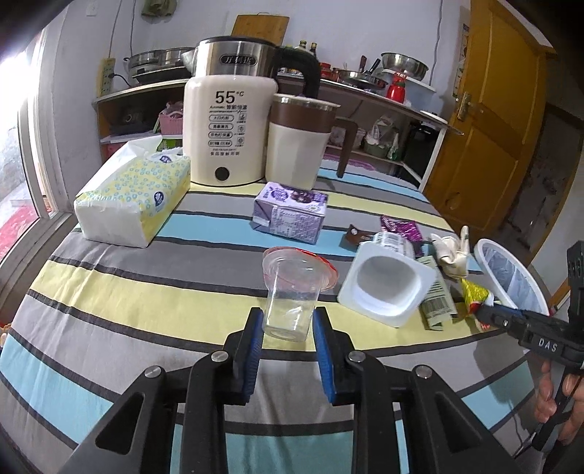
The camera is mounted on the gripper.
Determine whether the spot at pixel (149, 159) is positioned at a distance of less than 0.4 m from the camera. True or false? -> True.
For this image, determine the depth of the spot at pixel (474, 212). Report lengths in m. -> It's about 1.112 m away.
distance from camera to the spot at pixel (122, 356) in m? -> The spot at pixel (122, 356) sits about 0.112 m away.
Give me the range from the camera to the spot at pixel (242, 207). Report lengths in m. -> Maybe 0.269 m.
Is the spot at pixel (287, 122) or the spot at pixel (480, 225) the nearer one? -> Going with the spot at pixel (287, 122).
